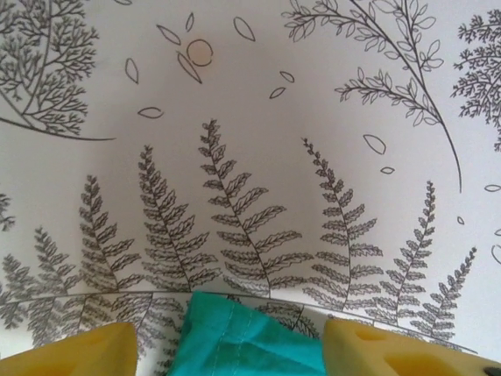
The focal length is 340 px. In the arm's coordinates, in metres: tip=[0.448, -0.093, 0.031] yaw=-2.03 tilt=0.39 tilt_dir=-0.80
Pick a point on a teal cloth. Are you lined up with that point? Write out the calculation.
Teal cloth: pixel (241, 367)
Where the gripper would land: (225, 321)
Error right in the image ≈ 0.004 m
Error up in the image ≈ -0.013 m
Image right, in the arm's axes = (cos(yaw), sin(yaw)) = (cos(-2.03), sin(-2.03)) = (-0.443, -0.896)
Image up, in the arm's axes = (-sin(yaw), cos(yaw)) = (0.896, -0.443)
Move = error right × image right + error up × image up = 0.004 × (-0.443, -0.896) + (-0.013) × (0.896, -0.443) = (-0.013, 0.002) m
New position = tip + move = (0.448, -0.093) + (-0.013, 0.002) = (0.435, -0.091) m
Length of the move = √((-0.013)² + 0.002²) = 0.013 m
Lined up (within 0.02 m)? 0.013 < 0.02, so yes
